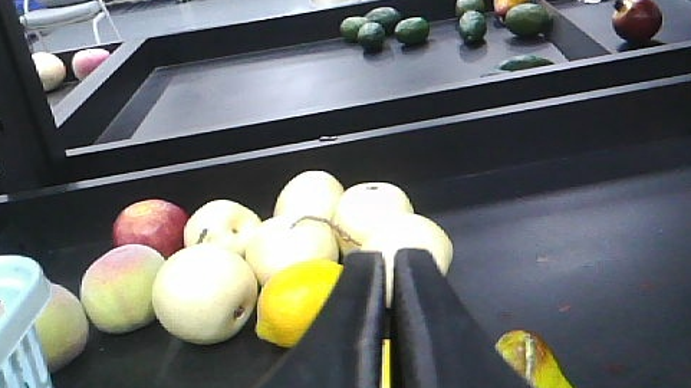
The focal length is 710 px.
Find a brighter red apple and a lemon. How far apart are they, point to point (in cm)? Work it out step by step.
Brighter red apple: pixel (148, 222), depth ≈ 72.6 cm
Lemon: pixel (295, 293), depth ≈ 57.6 cm
Difference in the image plane ≈ 17.1 cm
Depth difference = 72.6 − 57.6 = 15.0 cm
Distance = √(difference in the image plane² + depth difference²) = √(17.1² + 15.0²) = 22.7 cm
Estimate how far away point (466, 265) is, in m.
0.674
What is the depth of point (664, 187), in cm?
75.5
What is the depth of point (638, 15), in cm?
119.3
